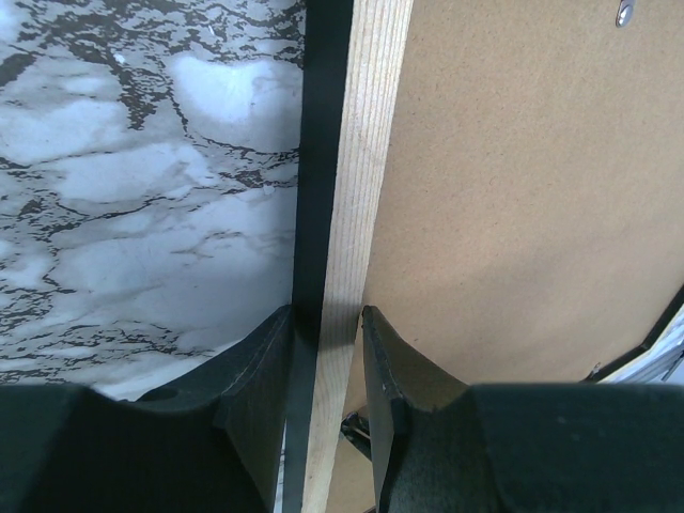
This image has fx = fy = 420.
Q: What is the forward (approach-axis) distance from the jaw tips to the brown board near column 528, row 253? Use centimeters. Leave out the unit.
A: 5.0
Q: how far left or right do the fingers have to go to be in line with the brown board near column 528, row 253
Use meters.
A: 0.094 to the right
